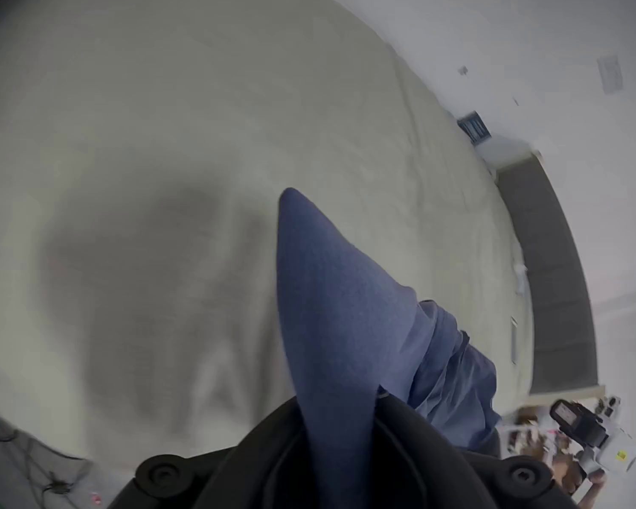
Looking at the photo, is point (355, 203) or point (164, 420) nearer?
point (164, 420)

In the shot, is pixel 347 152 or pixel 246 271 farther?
pixel 347 152

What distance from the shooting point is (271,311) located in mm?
153

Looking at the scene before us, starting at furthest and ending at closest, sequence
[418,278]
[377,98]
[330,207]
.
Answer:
[377,98]
[418,278]
[330,207]

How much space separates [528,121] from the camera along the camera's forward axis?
0.797 meters

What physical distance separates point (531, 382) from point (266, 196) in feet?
3.338

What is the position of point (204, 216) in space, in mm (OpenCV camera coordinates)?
(-70, -24, 139)

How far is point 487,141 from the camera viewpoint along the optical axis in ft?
3.252

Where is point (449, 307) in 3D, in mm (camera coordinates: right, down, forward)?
(183, 73, 300)

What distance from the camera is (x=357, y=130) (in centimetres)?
26.5

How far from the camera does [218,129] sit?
0.155 metres

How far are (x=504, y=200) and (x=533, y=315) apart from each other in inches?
23.32

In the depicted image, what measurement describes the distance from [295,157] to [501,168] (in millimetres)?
1360

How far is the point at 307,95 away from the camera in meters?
0.225

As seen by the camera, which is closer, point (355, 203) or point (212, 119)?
point (212, 119)

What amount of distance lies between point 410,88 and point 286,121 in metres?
0.509

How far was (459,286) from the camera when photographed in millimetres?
336

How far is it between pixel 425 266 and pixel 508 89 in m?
1.154

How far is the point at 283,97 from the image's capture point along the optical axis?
0.665 feet

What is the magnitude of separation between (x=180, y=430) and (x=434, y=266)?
316 millimetres

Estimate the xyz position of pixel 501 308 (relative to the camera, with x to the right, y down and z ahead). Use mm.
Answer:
(468, 133, 491)

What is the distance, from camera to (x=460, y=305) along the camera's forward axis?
0.324 meters

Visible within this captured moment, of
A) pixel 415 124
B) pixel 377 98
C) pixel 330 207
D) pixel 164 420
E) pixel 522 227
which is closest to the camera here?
pixel 164 420
